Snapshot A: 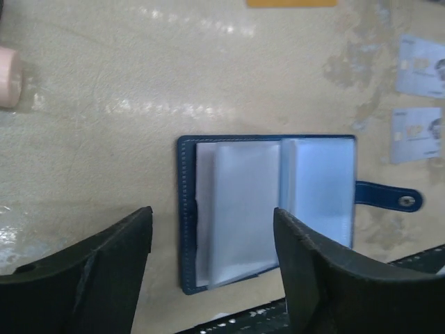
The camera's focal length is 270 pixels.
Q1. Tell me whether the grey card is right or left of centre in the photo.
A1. right

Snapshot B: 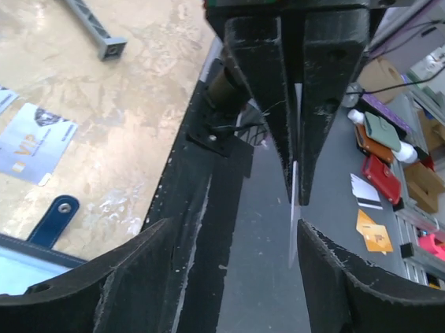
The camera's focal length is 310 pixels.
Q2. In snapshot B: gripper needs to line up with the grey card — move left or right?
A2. left

